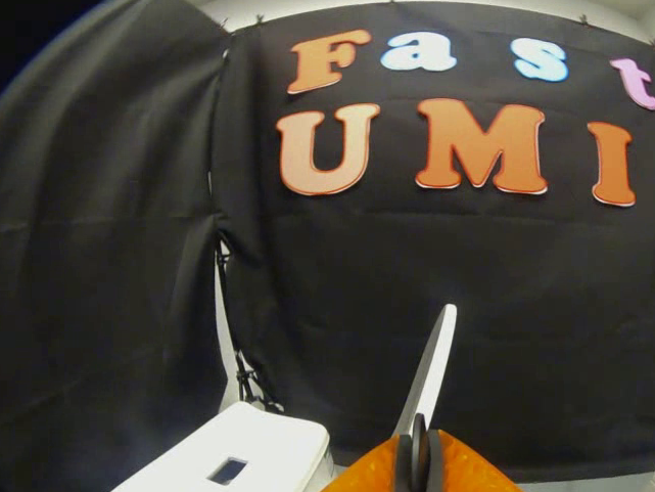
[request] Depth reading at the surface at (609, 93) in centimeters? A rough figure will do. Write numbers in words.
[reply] seventy-three centimetres
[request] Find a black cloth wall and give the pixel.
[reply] (530, 312)
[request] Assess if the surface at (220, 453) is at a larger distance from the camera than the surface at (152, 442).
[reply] no
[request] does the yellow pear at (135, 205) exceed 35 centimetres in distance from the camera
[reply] not visible
